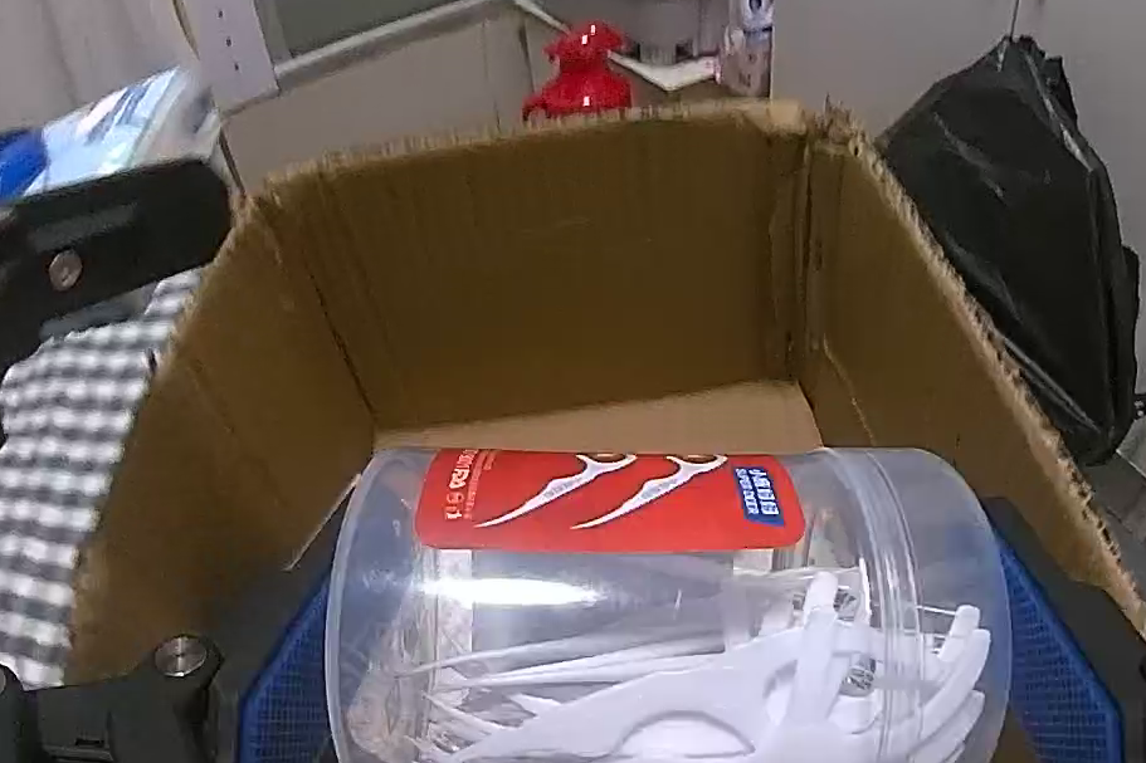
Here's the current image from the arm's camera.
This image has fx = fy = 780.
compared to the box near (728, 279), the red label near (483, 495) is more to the left in this shot.
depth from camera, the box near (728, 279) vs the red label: farther
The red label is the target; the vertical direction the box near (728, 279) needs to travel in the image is down.
